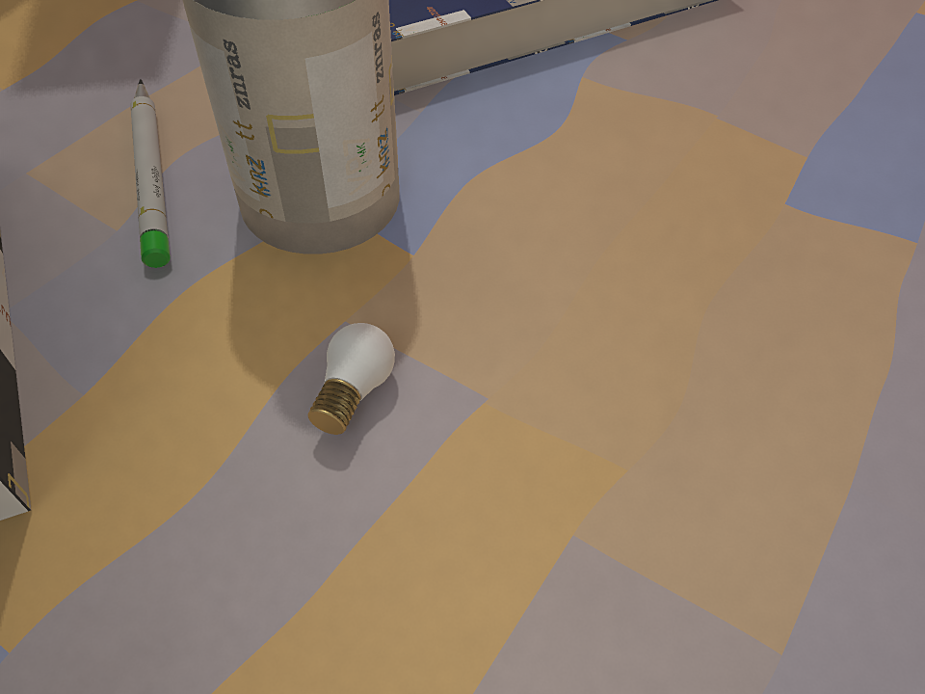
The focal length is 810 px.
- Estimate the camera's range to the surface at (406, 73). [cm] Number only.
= 33.7
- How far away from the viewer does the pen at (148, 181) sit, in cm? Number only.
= 29.2
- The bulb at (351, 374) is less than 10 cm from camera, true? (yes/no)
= No.
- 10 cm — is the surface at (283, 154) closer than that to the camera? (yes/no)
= No.
